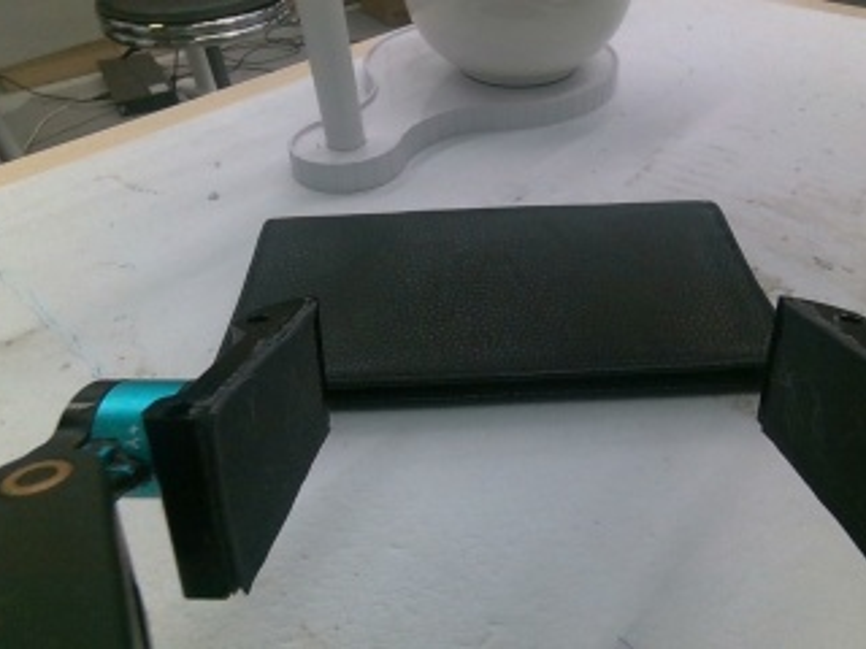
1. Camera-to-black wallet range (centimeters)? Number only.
21
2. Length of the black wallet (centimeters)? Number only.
19
